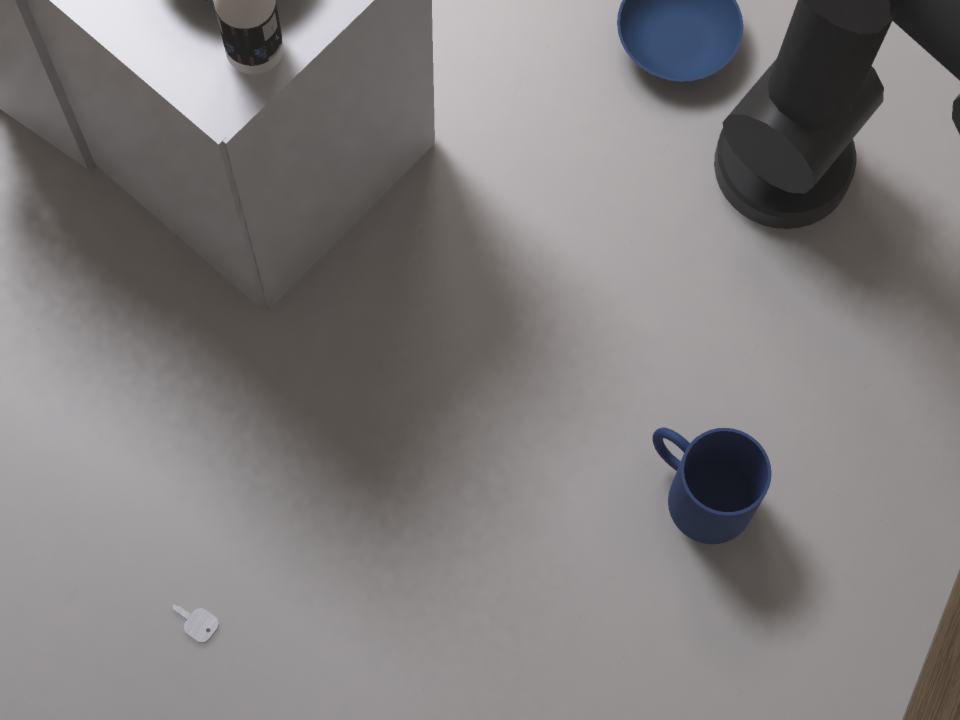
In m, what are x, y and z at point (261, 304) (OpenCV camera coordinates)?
(-0.212, -0.054, 1.895)

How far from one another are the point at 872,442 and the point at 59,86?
836 millimetres

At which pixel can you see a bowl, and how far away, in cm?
(680,36), 200.9 cm

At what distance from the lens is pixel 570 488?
1857 mm

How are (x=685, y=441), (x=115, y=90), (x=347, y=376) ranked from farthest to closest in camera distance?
(x=347, y=376) → (x=685, y=441) → (x=115, y=90)

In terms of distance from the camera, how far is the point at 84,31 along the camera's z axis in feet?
5.195

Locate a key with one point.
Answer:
(198, 623)

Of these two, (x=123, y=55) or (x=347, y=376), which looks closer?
(x=123, y=55)

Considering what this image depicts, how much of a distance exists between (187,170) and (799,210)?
1.999ft

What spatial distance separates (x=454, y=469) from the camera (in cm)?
186.2

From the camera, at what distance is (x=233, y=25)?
58.87 inches

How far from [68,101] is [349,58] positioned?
336mm

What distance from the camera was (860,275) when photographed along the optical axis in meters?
1.931

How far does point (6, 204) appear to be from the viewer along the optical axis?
1.944 metres

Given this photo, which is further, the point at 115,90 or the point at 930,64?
the point at 930,64

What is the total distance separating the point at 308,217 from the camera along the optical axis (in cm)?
182.1

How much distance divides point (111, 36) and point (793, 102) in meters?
0.609

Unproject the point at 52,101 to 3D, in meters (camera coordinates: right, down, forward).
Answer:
(-0.400, -0.242, 1.823)

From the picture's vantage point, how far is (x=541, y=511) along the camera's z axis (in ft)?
6.068
